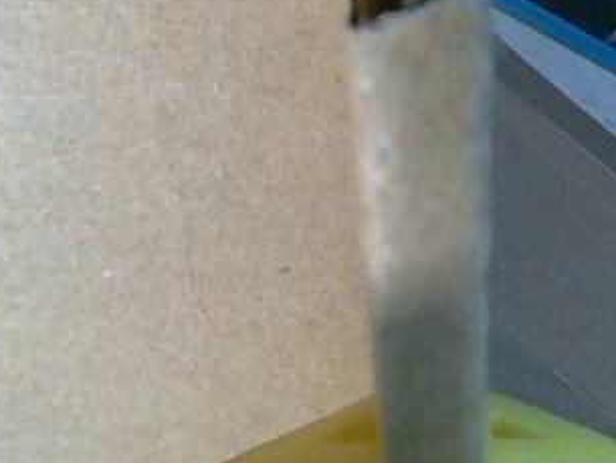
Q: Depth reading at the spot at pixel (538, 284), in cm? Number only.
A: 43.8
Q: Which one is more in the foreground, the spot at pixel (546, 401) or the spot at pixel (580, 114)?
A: spot at pixel (546, 401)
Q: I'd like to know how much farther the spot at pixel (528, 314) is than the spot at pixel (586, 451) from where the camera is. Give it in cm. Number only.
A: 35.5
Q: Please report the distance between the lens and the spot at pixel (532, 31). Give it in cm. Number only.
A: 51.2
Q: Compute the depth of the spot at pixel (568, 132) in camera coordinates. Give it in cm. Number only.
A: 47.7
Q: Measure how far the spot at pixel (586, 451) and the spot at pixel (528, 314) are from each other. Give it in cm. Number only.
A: 36.9
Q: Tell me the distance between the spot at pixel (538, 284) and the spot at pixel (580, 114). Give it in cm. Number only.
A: 12.7
